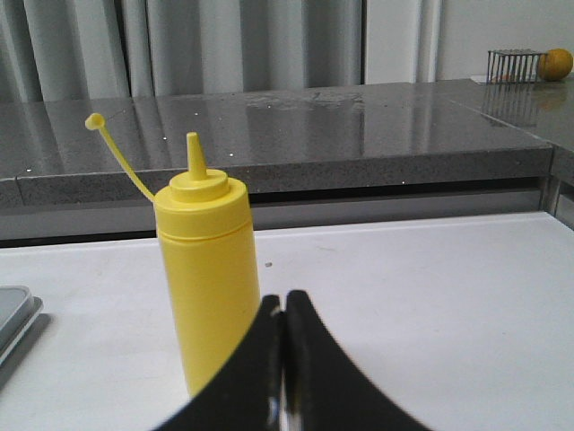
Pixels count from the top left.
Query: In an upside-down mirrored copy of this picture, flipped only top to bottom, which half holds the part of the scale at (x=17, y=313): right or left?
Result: Left.
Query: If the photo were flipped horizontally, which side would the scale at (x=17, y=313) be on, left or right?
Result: Right.
